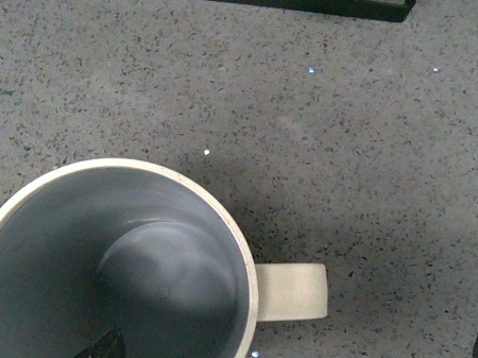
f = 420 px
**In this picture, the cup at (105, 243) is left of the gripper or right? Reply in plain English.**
Horizontally, the cup at (105, 243) is offset from the gripper to the left.

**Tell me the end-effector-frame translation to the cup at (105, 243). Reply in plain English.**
The fingertips will meet the cup at (105, 243) after a gripper-frame move of 0.081 metres to the left, 0.032 metres down and 0.099 metres forward.

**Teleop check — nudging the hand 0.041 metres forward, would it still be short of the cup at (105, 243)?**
Yes.

